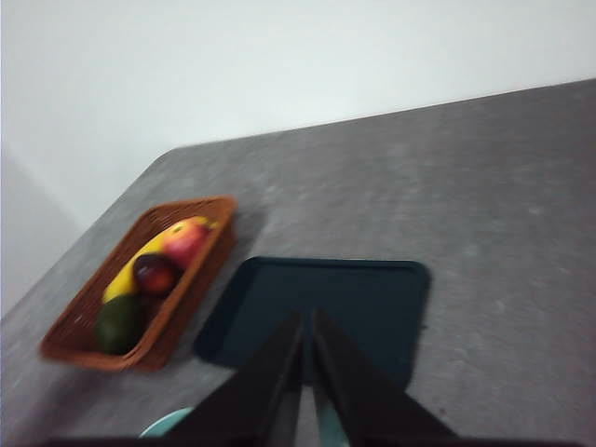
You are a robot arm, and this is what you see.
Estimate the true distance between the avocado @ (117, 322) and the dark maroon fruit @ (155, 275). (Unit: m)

Close to 0.079 m.

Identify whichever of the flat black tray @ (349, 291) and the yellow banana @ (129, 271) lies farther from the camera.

My answer is the yellow banana.

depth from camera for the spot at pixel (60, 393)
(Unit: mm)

Roughly 553 mm.

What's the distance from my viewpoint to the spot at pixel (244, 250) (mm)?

635 mm from the camera.

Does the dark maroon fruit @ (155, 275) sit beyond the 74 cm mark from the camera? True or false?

False

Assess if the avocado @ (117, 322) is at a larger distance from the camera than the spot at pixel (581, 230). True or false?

True

